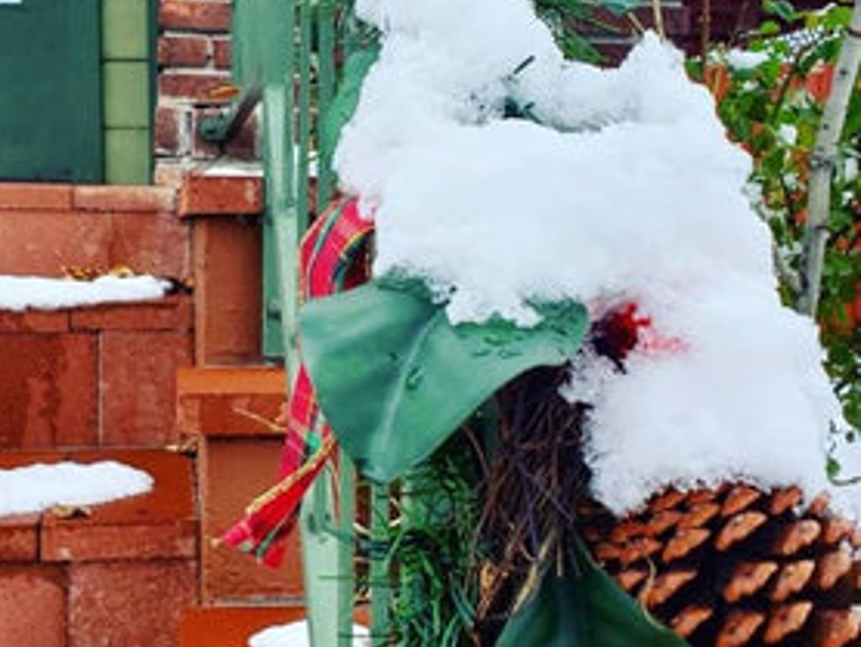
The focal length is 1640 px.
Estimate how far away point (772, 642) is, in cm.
66.0
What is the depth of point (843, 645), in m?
0.659
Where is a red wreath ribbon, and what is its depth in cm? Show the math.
Position in the image: (305, 413)
Edge pixels: (267, 564), (348, 199)
Span in the image = √((348 − 267)² + (564 − 199)²) = 374 px
Real span ≈ 20.6 cm
Depth = focal length × real span / span in the image = 1640 × 20.6 / 374 = 90.3 cm
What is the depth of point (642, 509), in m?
0.668
